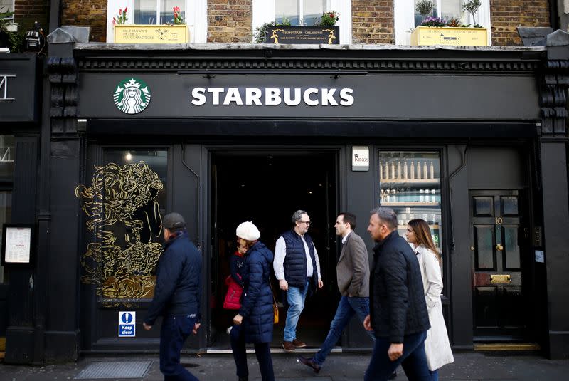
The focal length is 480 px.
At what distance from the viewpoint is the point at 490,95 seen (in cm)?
713

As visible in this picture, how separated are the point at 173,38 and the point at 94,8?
1.48 metres

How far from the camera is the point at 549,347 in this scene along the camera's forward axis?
6773mm

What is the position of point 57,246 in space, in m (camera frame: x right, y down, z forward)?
(-3.20, 0.78, 6.76)

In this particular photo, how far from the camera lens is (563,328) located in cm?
683

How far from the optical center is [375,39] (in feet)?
24.7

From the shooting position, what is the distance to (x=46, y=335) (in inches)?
260

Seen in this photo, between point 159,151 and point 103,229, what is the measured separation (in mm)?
1421

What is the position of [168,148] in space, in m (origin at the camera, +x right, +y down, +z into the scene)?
(-1.73, -0.63, 7.14)

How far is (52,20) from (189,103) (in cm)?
245

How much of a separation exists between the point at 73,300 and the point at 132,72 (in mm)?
3359

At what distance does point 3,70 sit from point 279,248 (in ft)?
15.3

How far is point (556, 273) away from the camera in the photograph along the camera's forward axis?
6883mm

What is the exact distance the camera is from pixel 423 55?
7.02 m

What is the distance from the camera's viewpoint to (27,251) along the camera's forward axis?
22.0 feet

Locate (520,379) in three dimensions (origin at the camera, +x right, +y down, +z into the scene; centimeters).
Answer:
(296, 236, 599)

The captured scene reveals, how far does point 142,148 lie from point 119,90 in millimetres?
890

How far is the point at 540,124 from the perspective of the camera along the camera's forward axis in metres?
7.09
